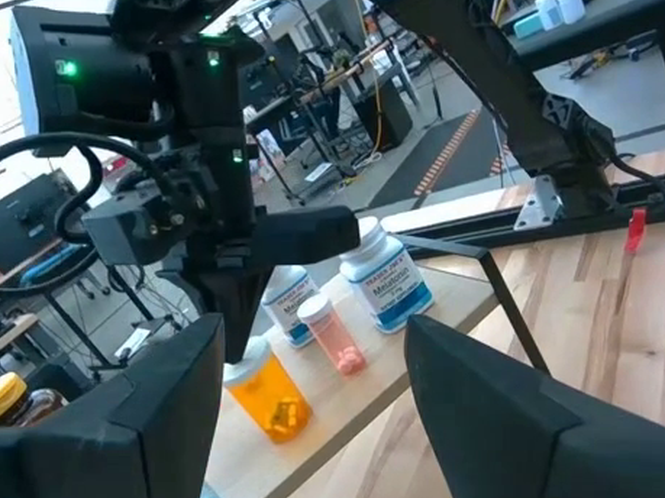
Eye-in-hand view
Is my end effector aligned on the white cap at pixel (316, 307) inside 4 centimetres? Return JSON. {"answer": false}
How far should you strafe to line up with the bottle at pixel (380, 271)? [centimetres] Return JSON. Positive means right. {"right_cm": 7.0}
Along the gripper's pointing direction, how far is the fingertip plane from the white cap at pixel (316, 307)? [centimetres] Return JSON. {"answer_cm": 21.2}
